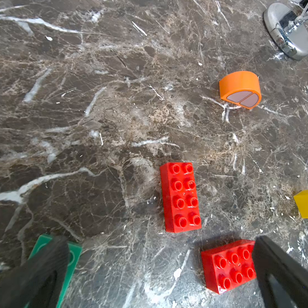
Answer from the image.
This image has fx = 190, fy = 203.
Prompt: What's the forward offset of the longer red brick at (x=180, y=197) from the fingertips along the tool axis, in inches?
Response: about 3.2 in

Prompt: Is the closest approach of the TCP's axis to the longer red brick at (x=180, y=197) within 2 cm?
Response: no

